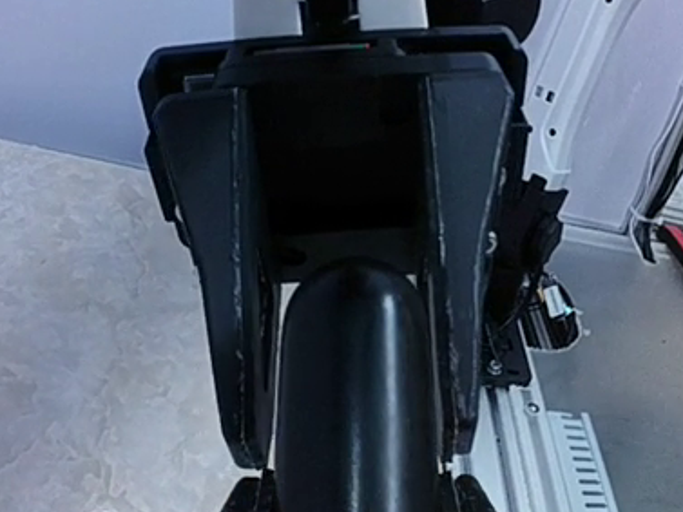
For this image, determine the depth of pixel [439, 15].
About 23 cm.

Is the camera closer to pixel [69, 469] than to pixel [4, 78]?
Yes.

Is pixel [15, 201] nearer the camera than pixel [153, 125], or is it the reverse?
Pixel [153, 125].

